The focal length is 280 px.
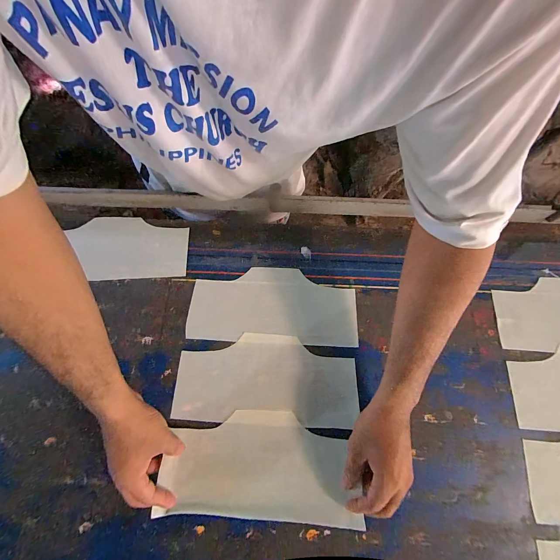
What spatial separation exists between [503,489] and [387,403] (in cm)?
23.3

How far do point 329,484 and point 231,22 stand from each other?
50.8cm

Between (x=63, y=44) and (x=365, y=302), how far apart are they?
1.546 ft

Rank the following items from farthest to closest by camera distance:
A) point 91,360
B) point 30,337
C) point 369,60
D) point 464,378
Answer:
point 464,378 > point 91,360 > point 30,337 > point 369,60

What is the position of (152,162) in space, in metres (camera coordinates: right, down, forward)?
(-0.162, -0.149, 0.353)

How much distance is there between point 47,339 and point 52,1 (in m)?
0.255

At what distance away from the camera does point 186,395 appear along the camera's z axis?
0.431 metres

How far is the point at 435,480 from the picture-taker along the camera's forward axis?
405 millimetres

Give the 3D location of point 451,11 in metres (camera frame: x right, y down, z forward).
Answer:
(0.101, -0.158, 0.162)

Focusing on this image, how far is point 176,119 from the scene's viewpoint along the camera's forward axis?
27.2 cm

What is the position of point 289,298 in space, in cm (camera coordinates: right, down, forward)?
(1.7, 3.2, 49.0)

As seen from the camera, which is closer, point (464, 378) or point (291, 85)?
point (291, 85)

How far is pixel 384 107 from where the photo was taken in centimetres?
22.8

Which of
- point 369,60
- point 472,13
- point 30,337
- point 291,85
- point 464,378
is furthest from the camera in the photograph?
point 464,378

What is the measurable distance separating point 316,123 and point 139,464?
421 mm

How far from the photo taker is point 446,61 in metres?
0.184

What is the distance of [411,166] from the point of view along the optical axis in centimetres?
28.6

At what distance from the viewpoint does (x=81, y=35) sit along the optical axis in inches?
6.99

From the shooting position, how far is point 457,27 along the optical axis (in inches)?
6.58

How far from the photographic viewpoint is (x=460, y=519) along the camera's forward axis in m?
0.388

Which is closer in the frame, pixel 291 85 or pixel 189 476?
pixel 291 85

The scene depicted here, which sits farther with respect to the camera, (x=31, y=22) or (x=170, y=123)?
(x=170, y=123)

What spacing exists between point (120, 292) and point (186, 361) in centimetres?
16.7
